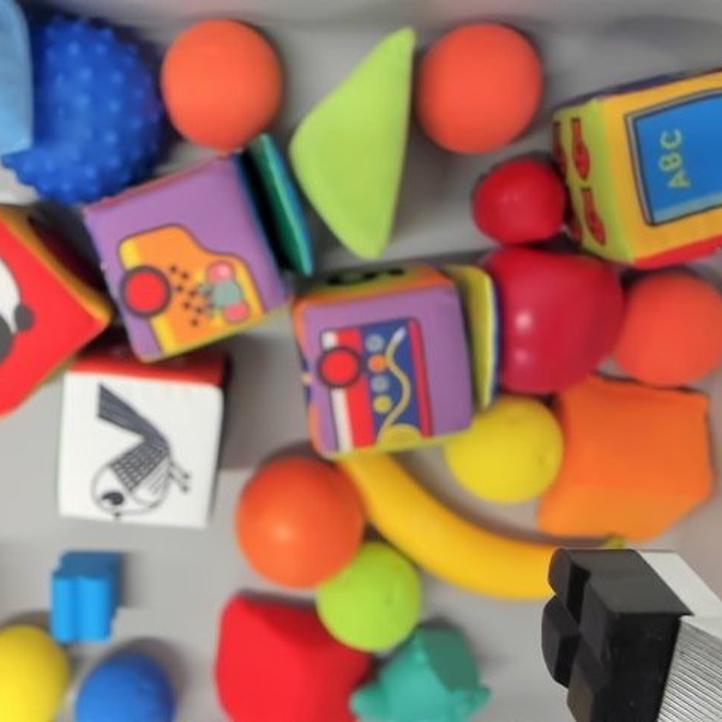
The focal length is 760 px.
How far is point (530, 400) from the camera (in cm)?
41.7
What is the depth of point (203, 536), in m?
0.479
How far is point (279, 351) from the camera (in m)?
0.447
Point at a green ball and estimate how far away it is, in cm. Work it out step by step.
Pixel: (369, 597)
Opposite edges: (336, 637), (411, 565)
Span in pixels = √((411 - 336)² + (637 - 565)²) = 104 px
Physical span ≈ 6.0 cm
Depth = focal length · physical span / span in pixels = 760 · 6.0 / 104 = 43.8 cm
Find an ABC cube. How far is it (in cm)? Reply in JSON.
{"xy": [650, 167], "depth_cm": 35.6}
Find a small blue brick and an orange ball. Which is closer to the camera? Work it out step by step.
Small blue brick: at (84, 591), depth ≈ 45.0 cm
Orange ball: at (298, 522), depth ≈ 40.6 cm
Depths: 40.6 < 45.0
Answer: orange ball
